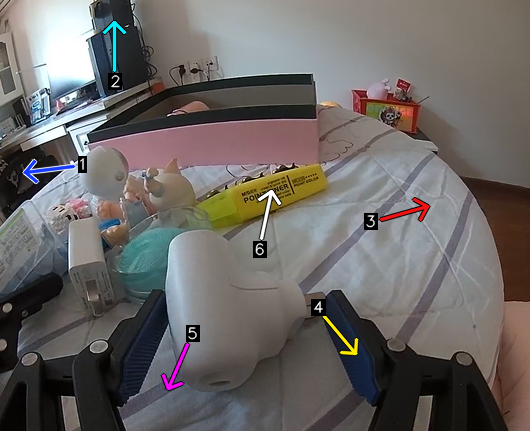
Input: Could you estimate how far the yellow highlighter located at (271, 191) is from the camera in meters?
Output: Approximately 0.188 m.
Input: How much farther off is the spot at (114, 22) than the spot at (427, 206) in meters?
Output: The gap is 0.705 m.
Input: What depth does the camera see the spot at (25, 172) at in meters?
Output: About 1.195 m.
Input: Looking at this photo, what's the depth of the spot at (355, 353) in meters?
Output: Maybe 0.076 m.
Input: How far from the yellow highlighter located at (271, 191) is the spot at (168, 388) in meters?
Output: Best guess: 0.142 m.
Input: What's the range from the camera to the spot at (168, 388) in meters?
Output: Approximately 0.091 m.
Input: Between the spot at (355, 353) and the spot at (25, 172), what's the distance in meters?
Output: Roughly 2.018 m.
